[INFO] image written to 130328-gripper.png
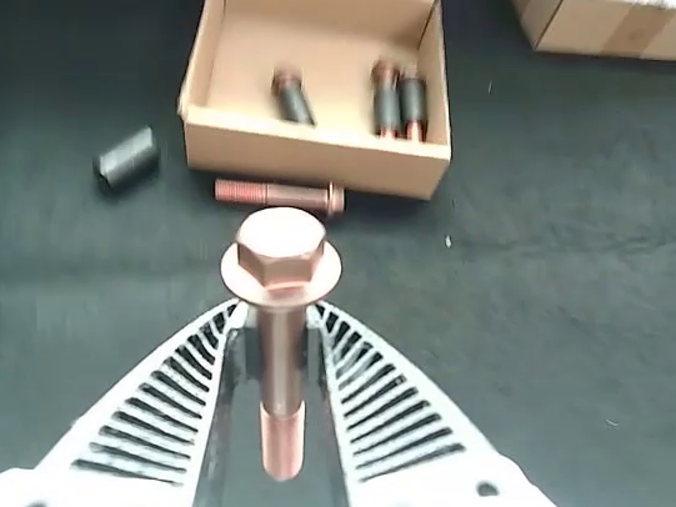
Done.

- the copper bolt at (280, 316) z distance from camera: 11.5 cm
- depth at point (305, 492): 26.2 cm
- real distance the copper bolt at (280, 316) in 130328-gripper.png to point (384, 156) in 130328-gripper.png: 20.4 cm
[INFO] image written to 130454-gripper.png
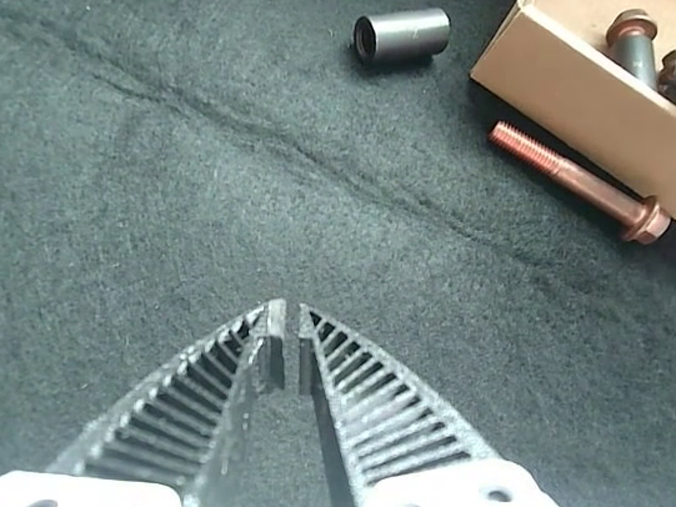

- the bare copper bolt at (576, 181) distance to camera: 22.4 cm
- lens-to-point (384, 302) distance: 19.5 cm
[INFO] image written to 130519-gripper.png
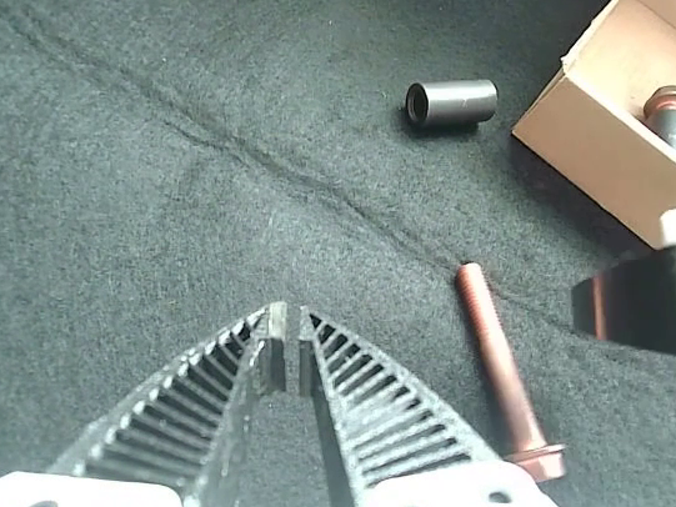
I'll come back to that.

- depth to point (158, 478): 8.1 cm
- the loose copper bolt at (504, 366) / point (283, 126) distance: 11.0 cm
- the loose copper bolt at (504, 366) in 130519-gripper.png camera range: 18.8 cm
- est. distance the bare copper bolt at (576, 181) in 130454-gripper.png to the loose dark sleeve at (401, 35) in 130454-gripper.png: 8.9 cm
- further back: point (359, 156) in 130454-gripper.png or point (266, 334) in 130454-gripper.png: point (359, 156) in 130454-gripper.png
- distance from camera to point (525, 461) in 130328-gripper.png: 29.9 cm
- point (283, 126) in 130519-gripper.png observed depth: 19.8 cm
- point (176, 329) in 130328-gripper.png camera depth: 27.8 cm
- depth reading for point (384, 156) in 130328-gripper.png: 30.4 cm
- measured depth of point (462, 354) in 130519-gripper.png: 19.1 cm
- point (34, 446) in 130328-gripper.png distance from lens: 24.1 cm
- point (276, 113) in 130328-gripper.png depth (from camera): 35.3 cm
